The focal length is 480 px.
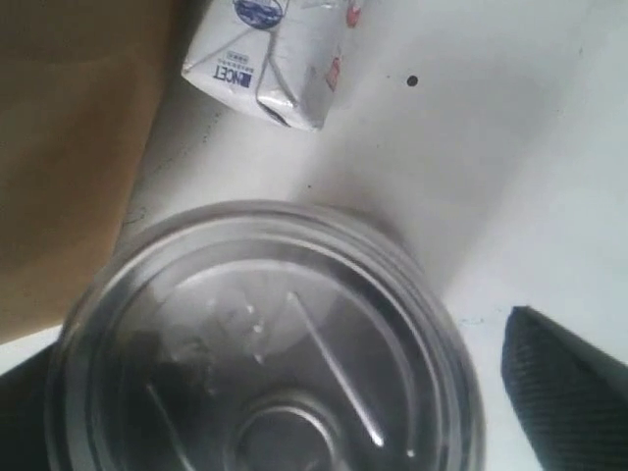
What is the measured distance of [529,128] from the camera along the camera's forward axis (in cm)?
19.2

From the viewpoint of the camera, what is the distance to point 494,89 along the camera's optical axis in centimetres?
19.4

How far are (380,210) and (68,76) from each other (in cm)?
12.2

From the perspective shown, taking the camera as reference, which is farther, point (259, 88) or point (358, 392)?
point (259, 88)

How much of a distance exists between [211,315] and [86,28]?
3.66 inches

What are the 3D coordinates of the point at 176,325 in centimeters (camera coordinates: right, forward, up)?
(-2.5, 8.7, -2.0)

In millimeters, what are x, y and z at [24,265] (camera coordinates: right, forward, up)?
(-85, 144, -15)

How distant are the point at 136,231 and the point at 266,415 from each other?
15.2 cm

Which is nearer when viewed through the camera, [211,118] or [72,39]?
[72,39]

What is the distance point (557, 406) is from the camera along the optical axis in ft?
0.314

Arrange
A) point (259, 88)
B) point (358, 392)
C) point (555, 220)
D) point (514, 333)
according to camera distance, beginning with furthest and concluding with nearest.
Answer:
point (555, 220) → point (259, 88) → point (514, 333) → point (358, 392)

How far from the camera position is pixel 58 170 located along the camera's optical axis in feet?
0.461

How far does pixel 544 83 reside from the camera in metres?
0.191

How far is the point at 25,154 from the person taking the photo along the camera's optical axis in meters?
0.127

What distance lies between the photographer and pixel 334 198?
203 millimetres

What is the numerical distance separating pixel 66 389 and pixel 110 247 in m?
0.103

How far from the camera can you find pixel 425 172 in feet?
0.648

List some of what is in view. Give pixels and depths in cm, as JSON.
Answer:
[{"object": "brown paper bag", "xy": [70, 146], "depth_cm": 14.1}, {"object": "tabletop", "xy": [510, 176], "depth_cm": 19.2}, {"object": "silver-topped can", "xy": [264, 334], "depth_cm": 8.5}]
